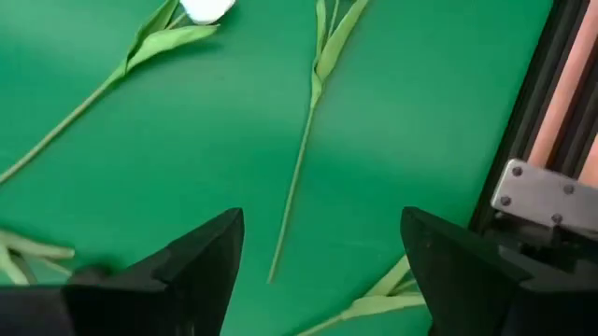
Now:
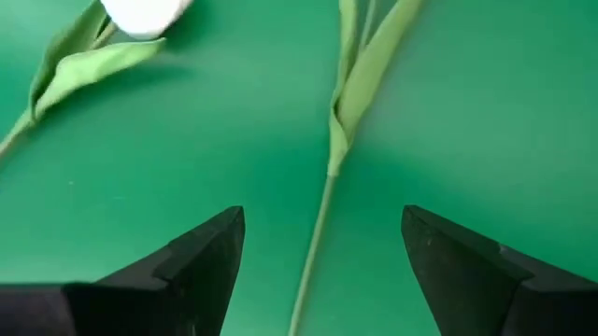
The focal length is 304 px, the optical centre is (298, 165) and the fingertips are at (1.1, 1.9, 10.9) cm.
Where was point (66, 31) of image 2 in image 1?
[153, 16]
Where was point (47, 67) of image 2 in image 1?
[137, 39]
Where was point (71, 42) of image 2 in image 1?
[153, 23]
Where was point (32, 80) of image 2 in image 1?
[128, 47]
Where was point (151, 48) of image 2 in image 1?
[211, 29]
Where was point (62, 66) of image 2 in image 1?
[151, 38]
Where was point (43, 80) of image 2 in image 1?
[134, 47]
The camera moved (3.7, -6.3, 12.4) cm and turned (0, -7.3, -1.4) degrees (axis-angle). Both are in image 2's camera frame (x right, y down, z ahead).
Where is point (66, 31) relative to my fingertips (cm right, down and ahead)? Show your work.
In image 1: (153, 16)
Lens distortion: small
With the camera's turn undone = (153, 16) rotated by (0, 7.3, 1.4) degrees = (201, 20)
Parallax in x = 201 − 66 = 135 px
Pixels from centre = 201 − 298 = -97 px
Depth = (focal length × move right − pixels from centre × move ahead) / parallax = (304 × 3.7 − (-97) × 12.4) / 135 = (1124.8 − (-1202.8)) / 135 = 2327.6 / 135 = 17.2 cm
Right of the camera ≈ -13.3 cm
Down from the camera ≈ -7.7 cm
Offset = (right, down, depth) − fingertips = (-13.3, -7.7, 17.2) − (1.1, 1.9, 10.9) = (-14.4, -9.6, 6.3) cm
Between the fingers? no
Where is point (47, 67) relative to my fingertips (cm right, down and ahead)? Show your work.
In image 1: (137, 39)
Lens distortion: small
With the camera's turn undone = (137, 39) rotated by (0, 7.3, 1.4) degrees = (187, 43)
Parallax in x = 187 − 47 = 140 px
Pixels from centre = 187 − 298 = -111 px
Depth = (focal length × move right − pixels from centre × move ahead) / parallax = (304 × 3.7 − (-111) × 12.4) / 140 = (1124.8 − (-1376.4)) / 140 = 2501.2 / 140 = 17.9 cm
Right of the camera ≈ -15.0 cm
Down from the camera ≈ -5.8 cm
Offset = (right, down, depth) − fingertips = (-15.0, -5.8, 17.9) − (1.1, 1.9, 10.9) = (-16.1, -7.7, 7.0) cm
Between the fingers? no
